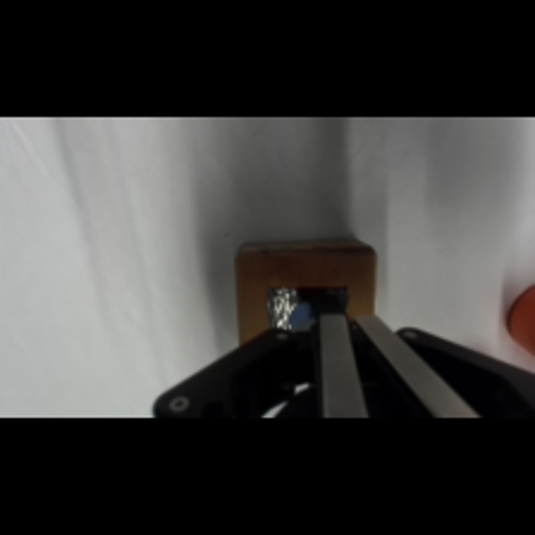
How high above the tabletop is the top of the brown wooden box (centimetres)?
3.8 cm
